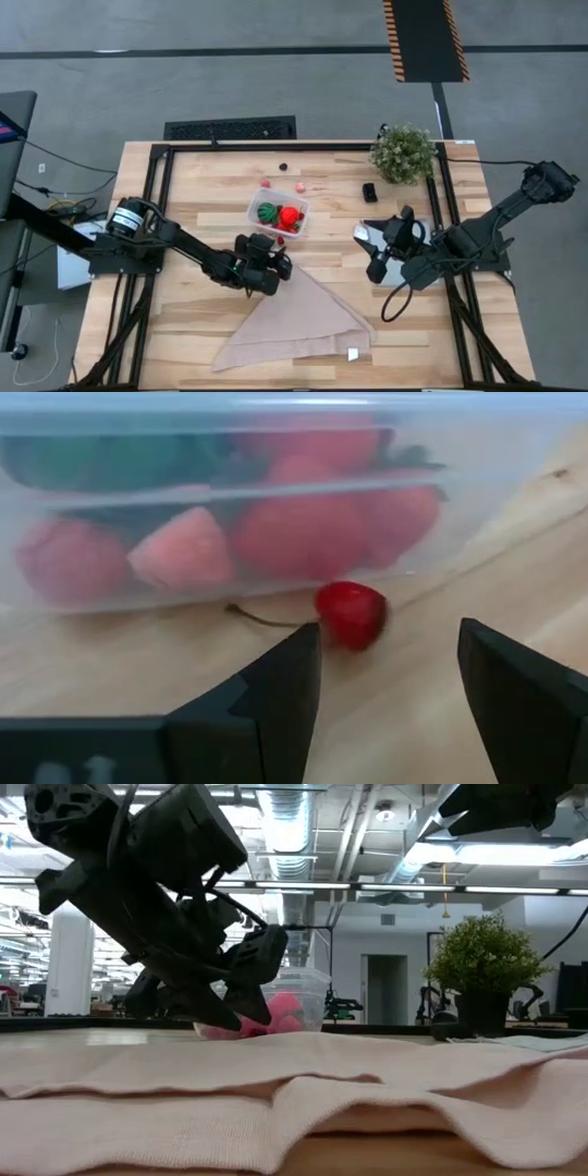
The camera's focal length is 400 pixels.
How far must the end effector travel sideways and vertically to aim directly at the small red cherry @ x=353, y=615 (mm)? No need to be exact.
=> 10 mm to the left; 2 mm up.
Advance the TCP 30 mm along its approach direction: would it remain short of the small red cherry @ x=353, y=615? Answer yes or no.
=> No.
